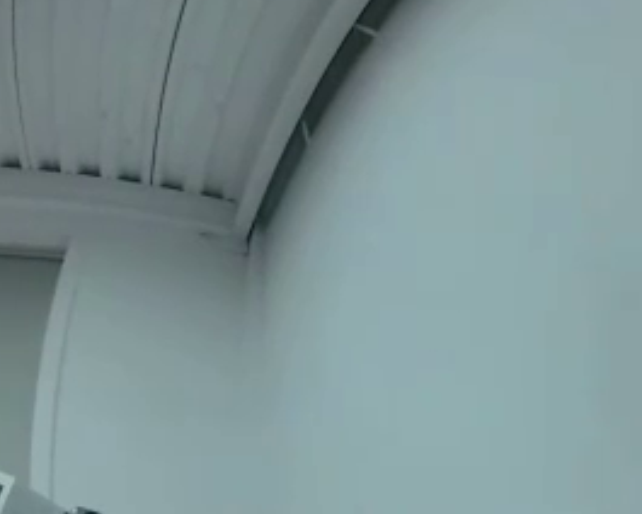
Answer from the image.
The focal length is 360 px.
**Question:** whats closer to the camera the point at (139, 289) or the point at (604, 190)
**Answer:** point at (604, 190)

**Question:** Depth check: which is nearer the camera, the point at (209, 98) or the point at (362, 306)?
**Answer:** point at (362, 306)

**Question:** Please verify whether the lens is less than 1300 millimetres from the point at (446, 340). Return a boolean.
**Answer:** true

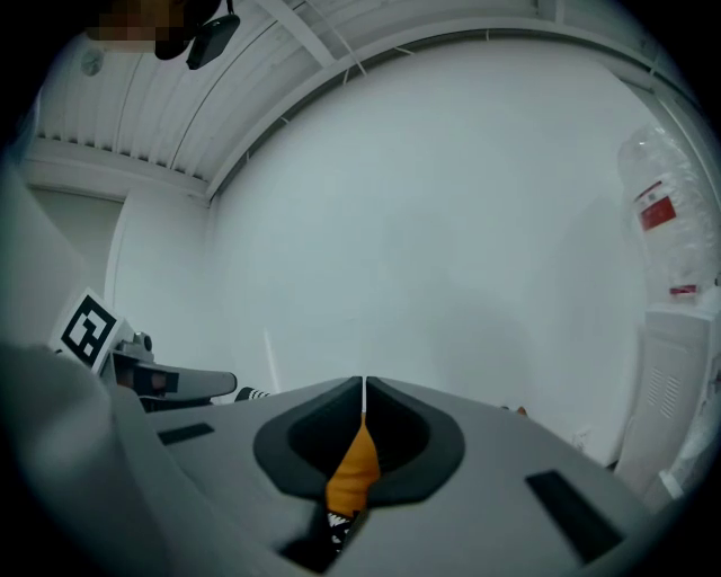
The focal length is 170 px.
**Question:** whats closer to the camera the point at (240, 236) or the point at (481, 247)
**Answer:** point at (481, 247)

**Question:** Depth check: which is nearer the camera, the point at (287, 316) or the point at (483, 357)?
**Answer:** point at (483, 357)

**Question:** Please verify whether the lens is less than 2000 millimetres from the point at (269, 343). Return a boolean.
**Answer:** true

